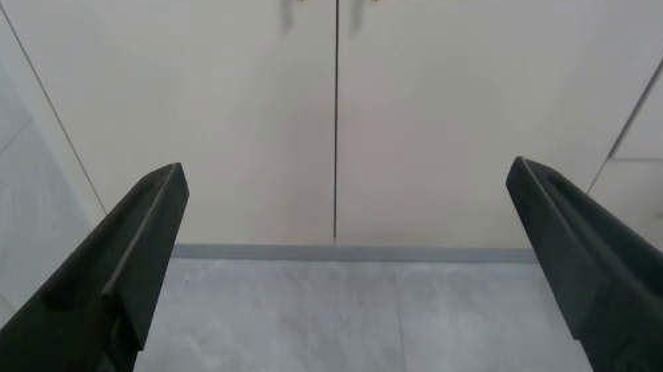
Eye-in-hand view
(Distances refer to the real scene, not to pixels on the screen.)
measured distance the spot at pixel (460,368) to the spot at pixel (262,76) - 62cm
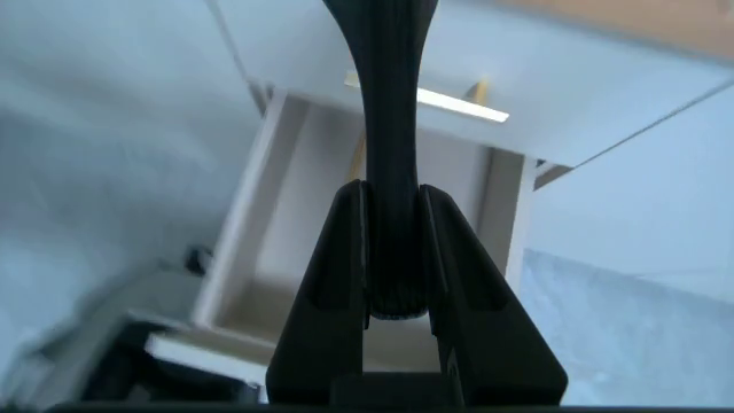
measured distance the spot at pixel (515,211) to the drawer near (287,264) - 35cm
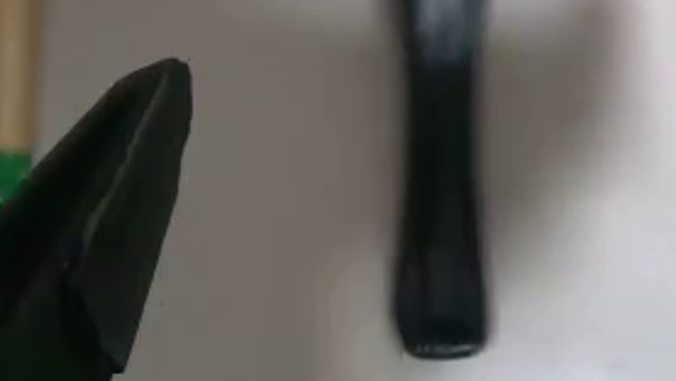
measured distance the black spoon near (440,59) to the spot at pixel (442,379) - 7cm
